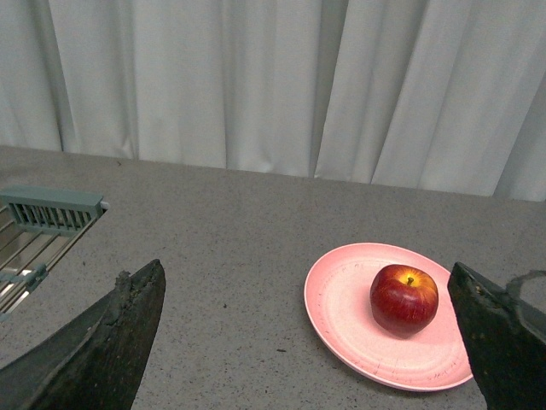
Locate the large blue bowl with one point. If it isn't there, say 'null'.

null

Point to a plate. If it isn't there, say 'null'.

column 341, row 307

